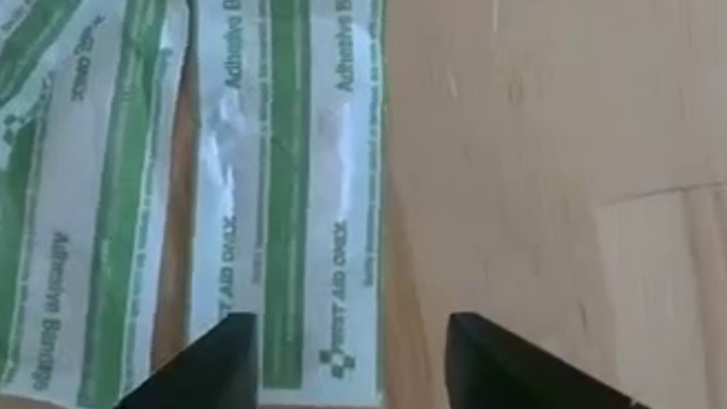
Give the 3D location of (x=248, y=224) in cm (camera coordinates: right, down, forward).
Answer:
(-2.0, 0.4, 12.4)

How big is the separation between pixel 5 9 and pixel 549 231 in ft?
0.34

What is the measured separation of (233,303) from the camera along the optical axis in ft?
0.40

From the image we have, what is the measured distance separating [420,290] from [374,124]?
1.22 inches

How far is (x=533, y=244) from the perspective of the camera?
135 millimetres

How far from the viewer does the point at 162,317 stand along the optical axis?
0.404 ft

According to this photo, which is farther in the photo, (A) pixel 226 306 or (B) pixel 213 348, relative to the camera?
(A) pixel 226 306

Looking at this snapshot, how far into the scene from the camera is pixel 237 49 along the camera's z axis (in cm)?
12.6

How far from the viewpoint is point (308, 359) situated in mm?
126

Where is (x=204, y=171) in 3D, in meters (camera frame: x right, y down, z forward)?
(-0.028, -0.006, 0.124)

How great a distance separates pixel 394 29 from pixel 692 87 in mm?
57

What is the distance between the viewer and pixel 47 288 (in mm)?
119

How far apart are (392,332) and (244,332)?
0.04 metres

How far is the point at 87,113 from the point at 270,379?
56 mm

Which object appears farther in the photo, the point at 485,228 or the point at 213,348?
the point at 485,228

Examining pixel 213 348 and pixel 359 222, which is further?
pixel 359 222

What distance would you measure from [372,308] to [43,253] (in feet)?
0.19

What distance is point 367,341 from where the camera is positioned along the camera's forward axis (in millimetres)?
128

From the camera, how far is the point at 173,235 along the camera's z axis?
12.4 centimetres

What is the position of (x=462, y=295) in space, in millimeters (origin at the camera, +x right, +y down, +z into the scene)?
(18, 17, 132)

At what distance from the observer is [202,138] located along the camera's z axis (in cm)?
12.4
